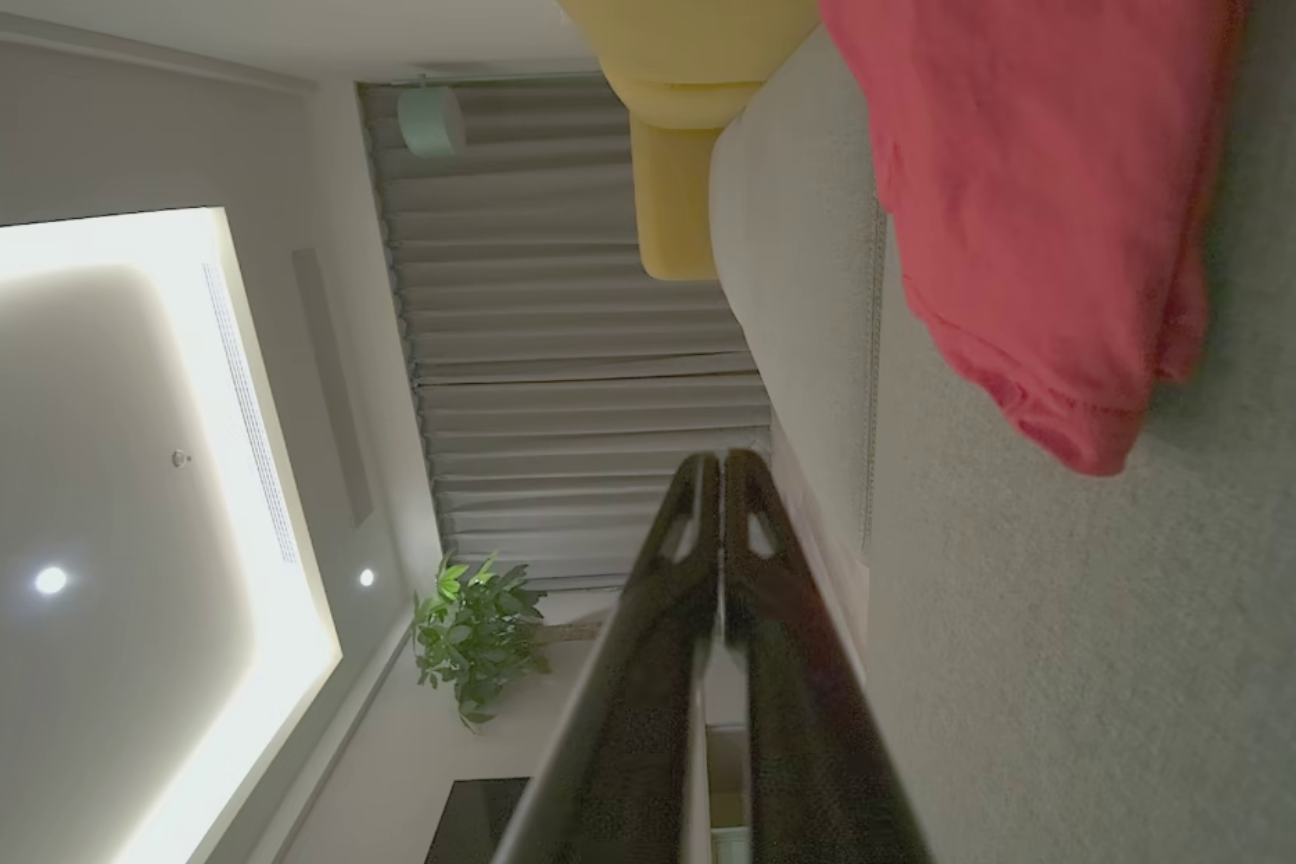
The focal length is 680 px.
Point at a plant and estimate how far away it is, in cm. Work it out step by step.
Pixel: (476, 619)
Endpoints: (420, 677), (528, 588)
Size in pixels = sqrt((528 - 420)^2 + (677 - 588)^2) = 140 px
True size: about 66.3 cm
Distance = focal length * true size / size in pixels = 680 * 66.3 / 140 = 322.0 cm
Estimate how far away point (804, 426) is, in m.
0.806
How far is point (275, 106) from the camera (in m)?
3.119
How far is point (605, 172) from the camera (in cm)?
355.6
